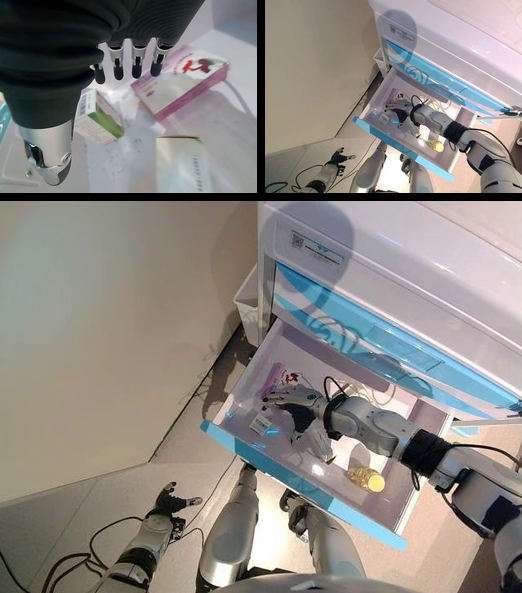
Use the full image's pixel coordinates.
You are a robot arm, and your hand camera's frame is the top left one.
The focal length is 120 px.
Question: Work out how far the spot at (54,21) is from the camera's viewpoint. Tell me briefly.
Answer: 3.6 centimetres from the camera.

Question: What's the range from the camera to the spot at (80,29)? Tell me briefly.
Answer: Depth: 4.2 centimetres.

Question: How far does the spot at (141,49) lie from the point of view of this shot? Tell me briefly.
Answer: Maybe 10.8 centimetres.

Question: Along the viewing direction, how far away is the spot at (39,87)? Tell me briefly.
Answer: I'd say 4.4 centimetres.

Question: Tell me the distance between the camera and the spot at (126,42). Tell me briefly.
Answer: I'd estimate 19.9 centimetres.

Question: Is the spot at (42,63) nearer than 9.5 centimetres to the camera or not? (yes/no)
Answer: Yes.

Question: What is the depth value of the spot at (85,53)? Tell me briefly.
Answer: It's 4.9 centimetres away.

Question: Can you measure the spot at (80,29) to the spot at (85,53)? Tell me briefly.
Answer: Best guess: 0.9 centimetres.

